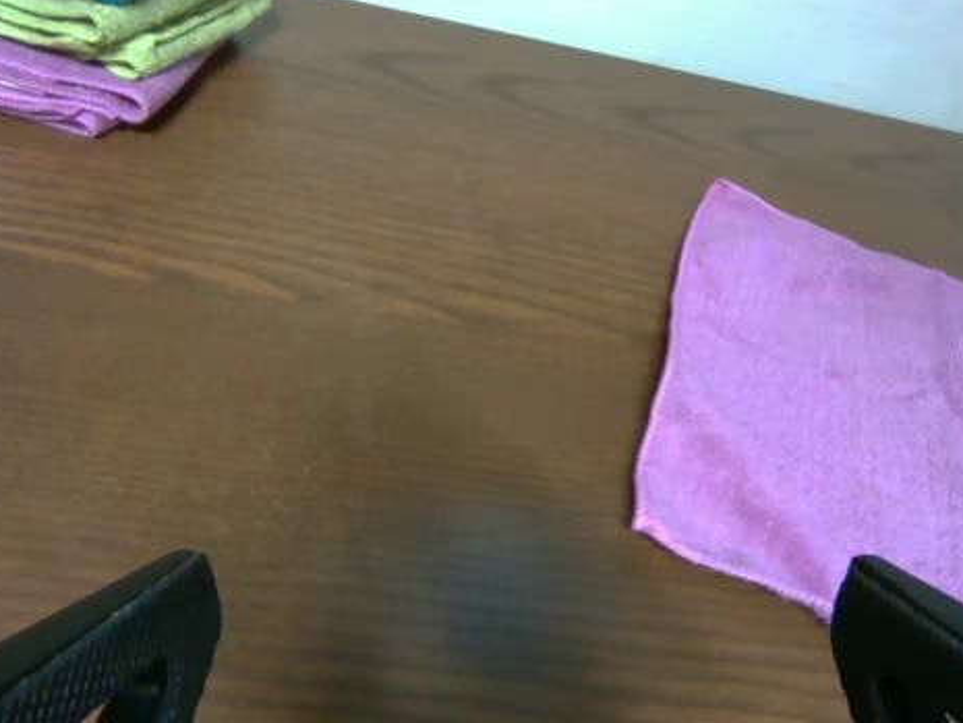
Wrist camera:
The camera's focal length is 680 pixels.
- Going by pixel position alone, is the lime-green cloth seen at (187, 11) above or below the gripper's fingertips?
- Above.
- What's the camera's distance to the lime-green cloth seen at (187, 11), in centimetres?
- Approx. 38.6 centimetres.
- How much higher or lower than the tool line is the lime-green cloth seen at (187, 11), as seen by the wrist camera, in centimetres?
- 7.9 centimetres up.
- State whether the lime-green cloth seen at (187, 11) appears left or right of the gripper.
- Left.
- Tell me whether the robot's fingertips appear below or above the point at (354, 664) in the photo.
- Above.
